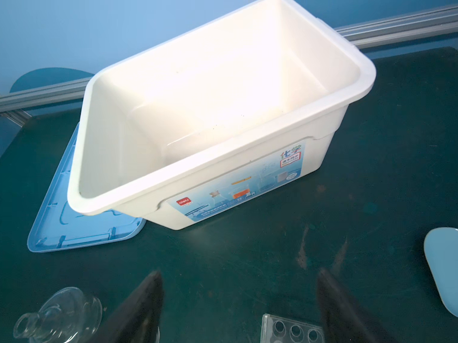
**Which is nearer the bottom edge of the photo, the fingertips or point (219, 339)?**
point (219, 339)

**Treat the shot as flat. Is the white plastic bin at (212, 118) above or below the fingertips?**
above

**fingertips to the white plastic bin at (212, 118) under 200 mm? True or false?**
false

